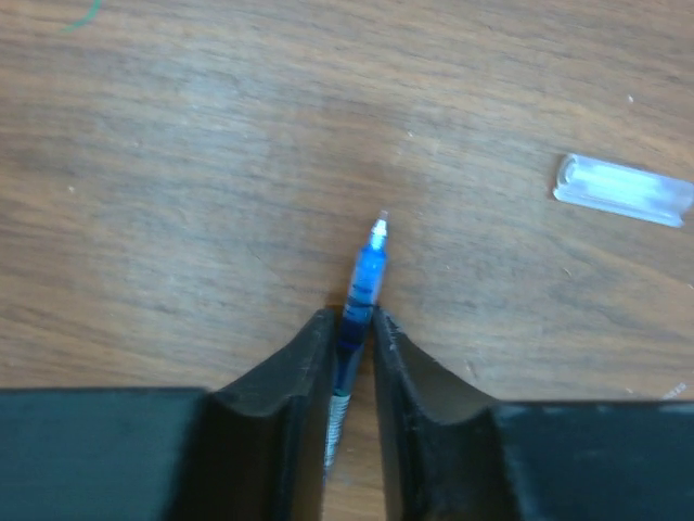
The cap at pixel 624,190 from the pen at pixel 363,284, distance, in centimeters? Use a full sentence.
The distance from the cap at pixel 624,190 to the pen at pixel 363,284 is 9.3 centimetres.
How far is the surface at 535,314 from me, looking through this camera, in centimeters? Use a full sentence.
From the lens, the surface at 535,314 is about 15.2 centimetres away.
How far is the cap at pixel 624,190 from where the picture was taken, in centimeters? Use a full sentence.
In this image, the depth of the cap at pixel 624,190 is roughly 14.1 centimetres.
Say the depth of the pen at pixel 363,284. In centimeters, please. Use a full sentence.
In this image, the depth of the pen at pixel 363,284 is roughly 14.1 centimetres.
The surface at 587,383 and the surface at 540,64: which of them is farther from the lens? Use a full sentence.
Of the surface at 587,383 and the surface at 540,64, the more remote from the camera is the surface at 587,383.
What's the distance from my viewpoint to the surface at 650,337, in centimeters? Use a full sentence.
The camera is separated from the surface at 650,337 by 15.4 centimetres.
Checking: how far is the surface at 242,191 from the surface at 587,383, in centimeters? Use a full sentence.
The Euclidean distance from the surface at 242,191 to the surface at 587,383 measures 14.3 centimetres.
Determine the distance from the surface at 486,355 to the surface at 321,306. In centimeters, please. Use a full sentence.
The estimated distance from the surface at 321,306 to the surface at 486,355 is 6.3 centimetres.
